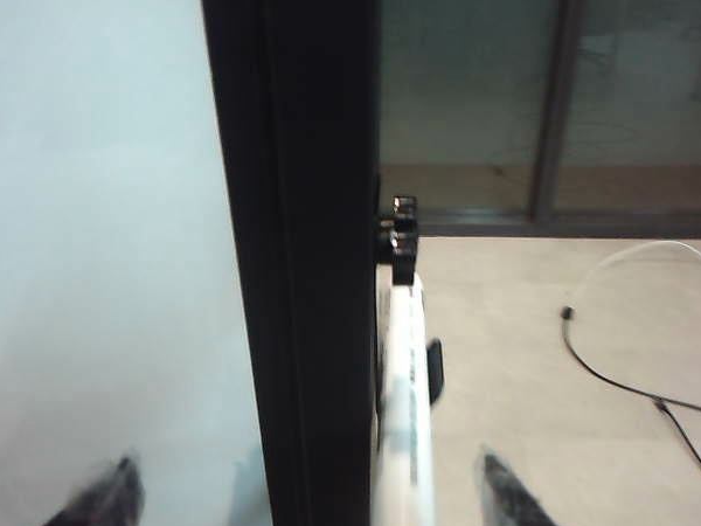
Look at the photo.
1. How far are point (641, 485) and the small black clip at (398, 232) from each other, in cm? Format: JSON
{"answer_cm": 122.3}
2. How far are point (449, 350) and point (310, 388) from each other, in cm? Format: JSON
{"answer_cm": 127.8}
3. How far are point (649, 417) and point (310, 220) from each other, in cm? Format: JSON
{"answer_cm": 136.9}
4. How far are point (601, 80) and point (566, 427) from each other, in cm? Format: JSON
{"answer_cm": 107.4}
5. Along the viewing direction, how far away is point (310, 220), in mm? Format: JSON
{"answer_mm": 122}
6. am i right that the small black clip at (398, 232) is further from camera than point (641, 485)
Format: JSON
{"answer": false}
